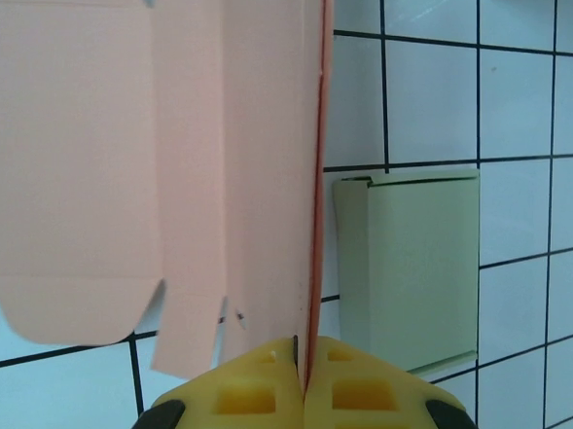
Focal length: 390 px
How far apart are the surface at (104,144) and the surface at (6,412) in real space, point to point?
Around 16.7 centimeters, point to point.
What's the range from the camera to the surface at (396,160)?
Estimated at 31.0 centimeters.
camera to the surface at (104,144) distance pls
The camera is 21.1 centimeters from the surface at (104,144).
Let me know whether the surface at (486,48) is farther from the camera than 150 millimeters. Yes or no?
yes
